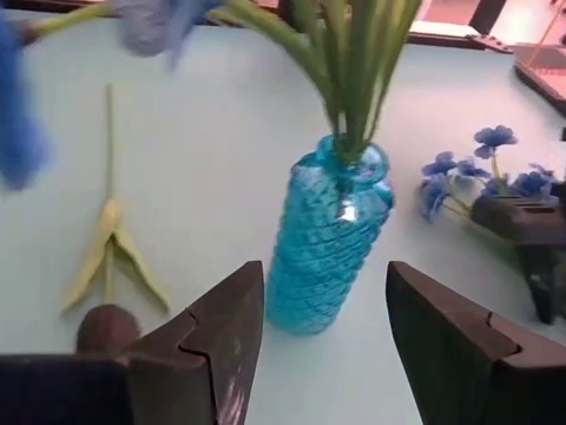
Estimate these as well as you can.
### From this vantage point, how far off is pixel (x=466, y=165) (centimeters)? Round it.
Pixel (x=466, y=165) sits about 39cm away.

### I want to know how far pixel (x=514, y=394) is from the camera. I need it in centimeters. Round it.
5cm, roughly.

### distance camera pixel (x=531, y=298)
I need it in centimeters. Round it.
That's 31cm.

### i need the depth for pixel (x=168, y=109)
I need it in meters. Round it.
Depth: 0.40m.

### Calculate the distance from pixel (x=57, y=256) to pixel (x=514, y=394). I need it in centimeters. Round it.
Estimated: 29cm.

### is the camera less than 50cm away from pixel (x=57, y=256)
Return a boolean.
True

